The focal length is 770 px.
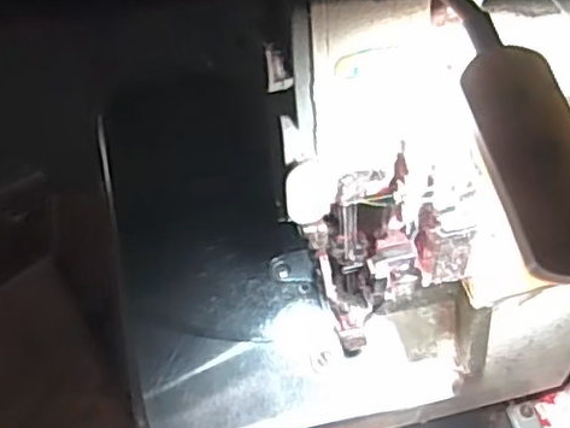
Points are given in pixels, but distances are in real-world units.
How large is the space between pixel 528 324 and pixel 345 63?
17.0 cm

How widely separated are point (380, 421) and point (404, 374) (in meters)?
0.028

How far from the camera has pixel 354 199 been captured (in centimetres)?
30.4

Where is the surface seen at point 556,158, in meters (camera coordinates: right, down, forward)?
(0.085, -0.017, 0.231)

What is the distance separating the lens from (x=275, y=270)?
35.2 centimetres

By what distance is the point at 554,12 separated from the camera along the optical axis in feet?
0.923

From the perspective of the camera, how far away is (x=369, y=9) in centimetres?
25.9

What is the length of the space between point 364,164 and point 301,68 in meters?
0.051

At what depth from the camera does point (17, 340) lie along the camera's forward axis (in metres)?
0.419

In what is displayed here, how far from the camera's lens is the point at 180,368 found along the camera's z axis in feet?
1.051

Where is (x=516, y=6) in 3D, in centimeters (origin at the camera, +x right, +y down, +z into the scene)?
(8.8, -7.8, 28.4)

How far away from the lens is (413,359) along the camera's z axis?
370 millimetres

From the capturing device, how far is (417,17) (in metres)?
0.264

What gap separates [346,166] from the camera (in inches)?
11.82

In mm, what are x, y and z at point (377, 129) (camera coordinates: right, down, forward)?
(36, -32, 291)
